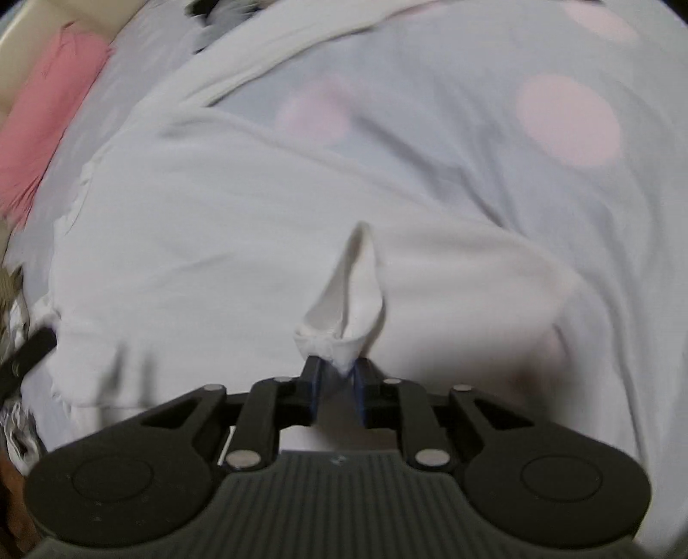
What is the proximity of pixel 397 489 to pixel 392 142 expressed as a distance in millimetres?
208

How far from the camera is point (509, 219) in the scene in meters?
0.164

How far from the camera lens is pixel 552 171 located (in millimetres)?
159

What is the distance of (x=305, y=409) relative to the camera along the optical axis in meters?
0.095

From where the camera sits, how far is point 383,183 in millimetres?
196

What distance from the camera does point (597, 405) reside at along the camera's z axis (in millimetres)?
127

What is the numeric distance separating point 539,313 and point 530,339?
0.014m

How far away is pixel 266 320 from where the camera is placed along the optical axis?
0.216 meters

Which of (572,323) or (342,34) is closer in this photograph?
(572,323)

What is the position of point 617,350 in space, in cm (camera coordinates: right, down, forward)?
(15.1, 3.3, 12.8)

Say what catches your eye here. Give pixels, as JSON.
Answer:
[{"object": "white garment", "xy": [344, 296]}]

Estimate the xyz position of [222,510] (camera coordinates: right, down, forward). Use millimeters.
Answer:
(-19, 35, 40)

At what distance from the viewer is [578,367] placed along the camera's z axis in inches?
5.36

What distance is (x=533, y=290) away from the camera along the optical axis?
14.1 centimetres

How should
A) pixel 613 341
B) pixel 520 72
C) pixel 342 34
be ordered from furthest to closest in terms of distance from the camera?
pixel 342 34 → pixel 520 72 → pixel 613 341

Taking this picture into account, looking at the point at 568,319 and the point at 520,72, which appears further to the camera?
the point at 520,72

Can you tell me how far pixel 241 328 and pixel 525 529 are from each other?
213 millimetres

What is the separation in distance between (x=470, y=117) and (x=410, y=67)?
0.077 m
